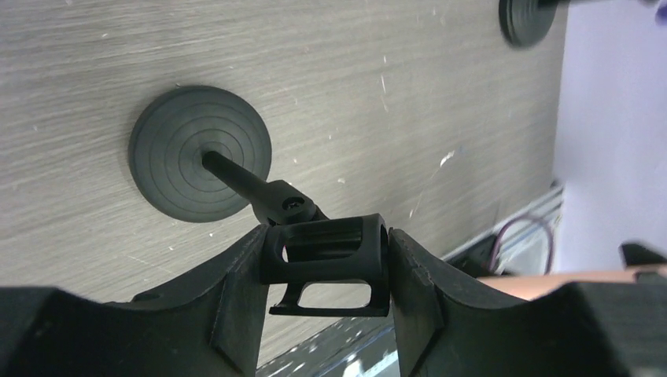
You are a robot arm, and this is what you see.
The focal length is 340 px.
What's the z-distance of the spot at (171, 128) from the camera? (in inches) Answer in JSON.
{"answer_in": 10.0}

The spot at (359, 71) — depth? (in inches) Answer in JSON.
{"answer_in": 13.7}

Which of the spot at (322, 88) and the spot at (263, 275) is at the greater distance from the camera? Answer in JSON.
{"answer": "spot at (322, 88)"}

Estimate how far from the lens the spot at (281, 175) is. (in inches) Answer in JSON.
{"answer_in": 13.0}

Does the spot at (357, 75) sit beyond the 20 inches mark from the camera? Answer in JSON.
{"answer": false}

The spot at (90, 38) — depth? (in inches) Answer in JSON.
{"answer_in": 8.9}

